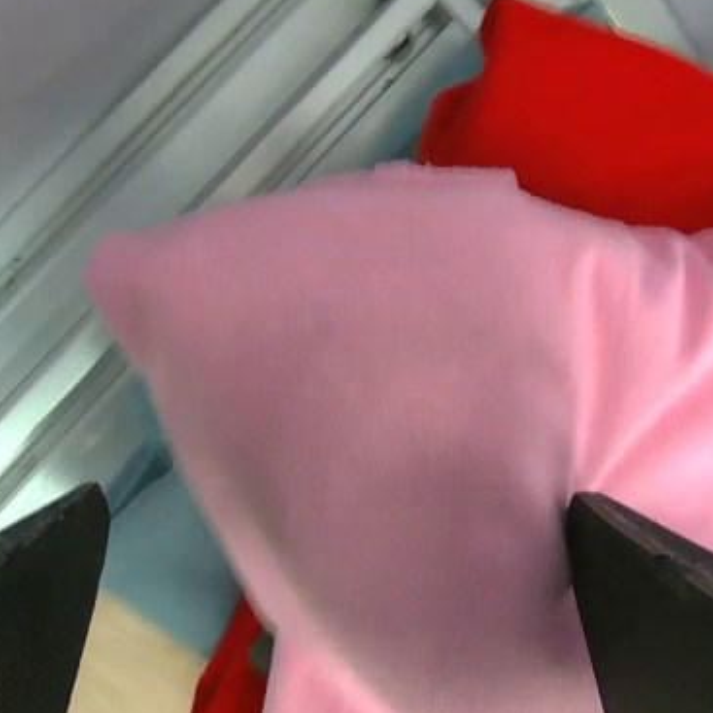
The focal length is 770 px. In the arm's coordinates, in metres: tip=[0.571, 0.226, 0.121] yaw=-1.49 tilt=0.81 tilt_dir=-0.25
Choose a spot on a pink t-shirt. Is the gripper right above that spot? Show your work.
Pink t-shirt: pixel (515, 451)
Where the gripper would land: (344, 511)
Offset right in the image ~ 0.027 m
Offset up in the image ~ 0.013 m
Image right, in the arm's axes = (cos(yaw), sin(yaw)) = (cos(-1.49), sin(-1.49)) = (0.081, -0.997)
Image up, in the arm's axes = (-sin(yaw), cos(yaw)) = (0.997, 0.081)
Move = offset right * image right + offset up * image up = 0.027 * (0.081, -0.997) + 0.013 * (0.997, 0.081) = (0.015, -0.026) m
Goal = tip + move = (0.571, 0.226) + (0.015, -0.026) = (0.586, 0.200) m
Length of the move = sqrt(0.015**2 + (-0.026)**2) = 0.030 m
Lined up (within 0.02 m)? 0.030 >= 0.02, so no
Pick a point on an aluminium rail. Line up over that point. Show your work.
Aluminium rail: pixel (30, 315)
Where the gripper would land: (344, 511)
Offset right in the image ~ -0.061 m
Offset up in the image ~ 0.038 m
Image right, in the arm's axes = (cos(yaw), sin(yaw)) = (cos(-1.49), sin(-1.49)) = (0.081, -0.997)
Image up, in the arm's axes = (-sin(yaw), cos(yaw)) = (0.997, 0.081)
Move = offset right * image right + offset up * image up = -0.061 * (0.081, -0.997) + 0.038 * (0.997, 0.081) = (0.033, 0.064) m
Goal = tip + move = (0.571, 0.226) + (0.033, 0.064) = (0.604, 0.290) m
Length of the move = sqrt(0.033**2 + 0.064**2) = 0.072 m
Lined up before moving (within 0.02 m)? 0.072 >= 0.02, so no
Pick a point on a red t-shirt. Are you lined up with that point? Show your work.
Red t-shirt: pixel (612, 133)
Where the gripper would land: (344, 511)
Offset right in the image ~ 0.063 m
Offset up in the image ~ 0.077 m
Image right, in the arm's axes = (cos(yaw), sin(yaw)) = (cos(-1.49), sin(-1.49)) = (0.081, -0.997)
Image up, in the arm's axes = (-sin(yaw), cos(yaw)) = (0.997, 0.081)
Move = offset right * image right + offset up * image up = 0.063 * (0.081, -0.997) + 0.077 * (0.997, 0.081) = (0.082, -0.057) m
Goal = tip + move = (0.571, 0.226) + (0.082, -0.057) = (0.653, 0.169) m
Length of the move = sqrt(0.082**2 + (-0.057)**2) = 0.100 m
Lined up (within 0.02 m)? 0.100 >= 0.02, so no
